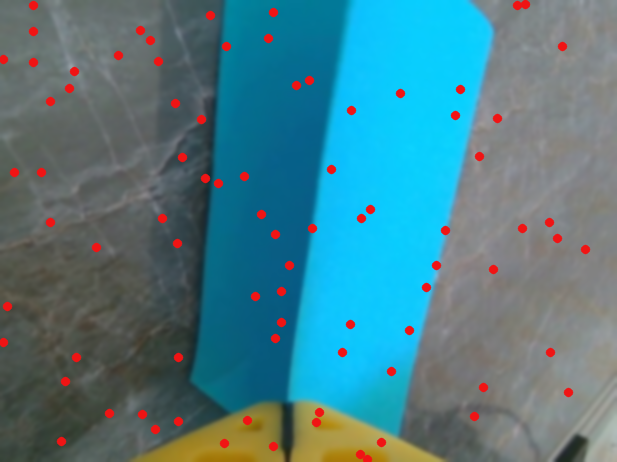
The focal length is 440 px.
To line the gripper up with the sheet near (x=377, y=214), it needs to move 0.019m to the right.
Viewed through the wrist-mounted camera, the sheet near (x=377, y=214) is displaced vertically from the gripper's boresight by 0.040m up.
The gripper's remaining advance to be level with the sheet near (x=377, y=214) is 0.019m.
